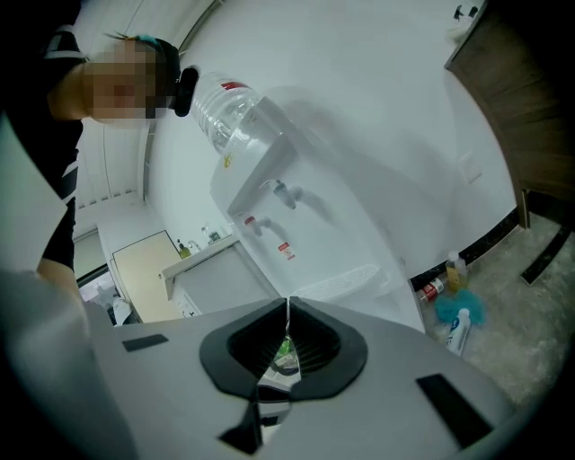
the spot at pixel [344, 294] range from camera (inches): 8.7
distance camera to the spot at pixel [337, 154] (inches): 17.9
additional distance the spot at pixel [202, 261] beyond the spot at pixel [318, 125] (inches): 8.3
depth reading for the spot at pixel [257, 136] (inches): 8.9
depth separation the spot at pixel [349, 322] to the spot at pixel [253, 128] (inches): 6.2
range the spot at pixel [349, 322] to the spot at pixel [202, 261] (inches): 30.9
